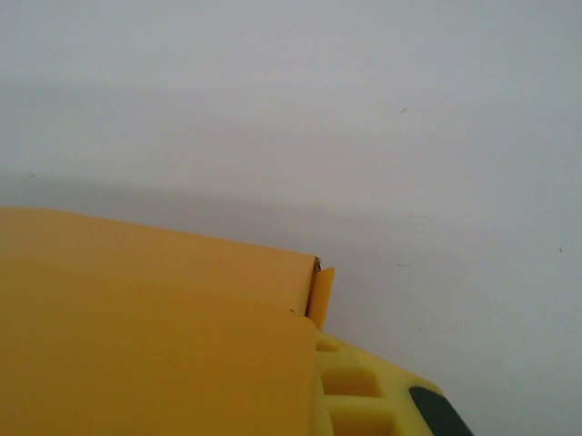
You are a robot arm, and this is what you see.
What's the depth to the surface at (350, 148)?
23.5 centimetres.
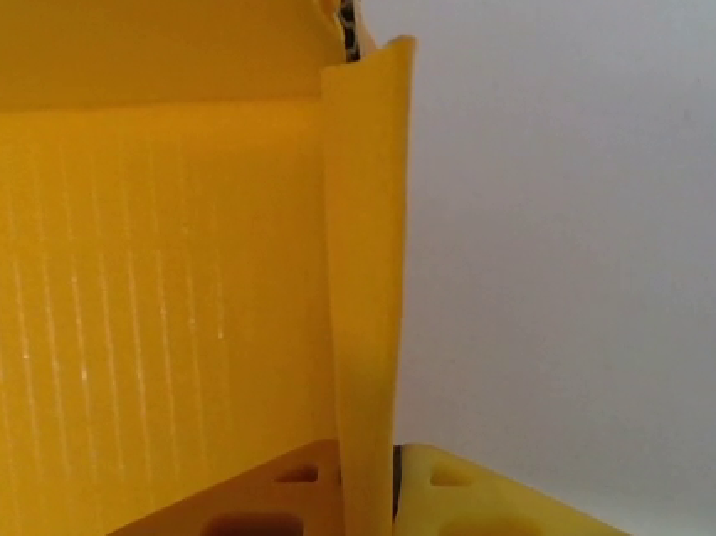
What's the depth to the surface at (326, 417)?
13.9 centimetres.
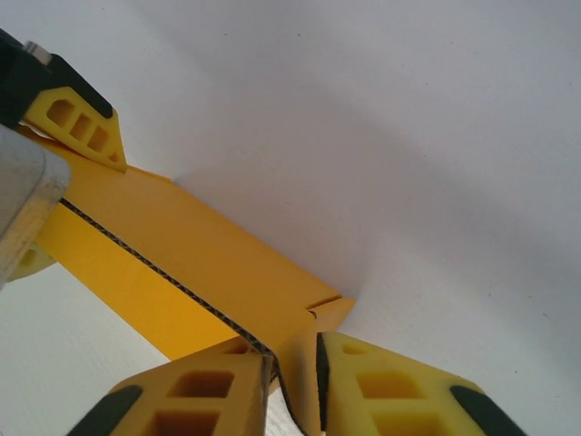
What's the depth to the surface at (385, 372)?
7.1 centimetres.
